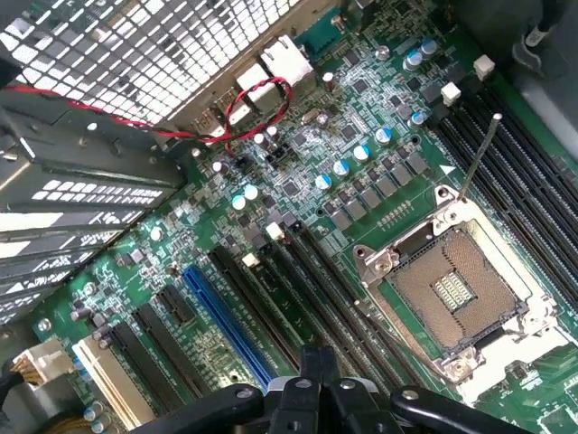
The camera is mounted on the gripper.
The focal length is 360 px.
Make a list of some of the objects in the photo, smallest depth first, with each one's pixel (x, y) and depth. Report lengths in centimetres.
white cable connector: [483, 66], 17.5 cm
white cable connector: [451, 93], 17.7 cm
black RAM slot: [485, 181], 19.1 cm
black expansion slot: [517, 176], 19.2 cm
black expansion slot: [299, 229], 19.4 cm
black RAM slot: [348, 317], 20.3 cm
black expansion slot: [237, 278], 20.5 cm
green computer motherboard: [275, 245], 20.6 cm
blue expansion slot: [193, 278], 20.8 cm
black expansion slot: [169, 297], 21.1 cm
white expansion slot: [121, 393], 21.3 cm
black RAM slot: [144, 316], 21.3 cm
black expansion slot: [124, 338], 21.5 cm
white cable connector: [50, 359], 21.6 cm

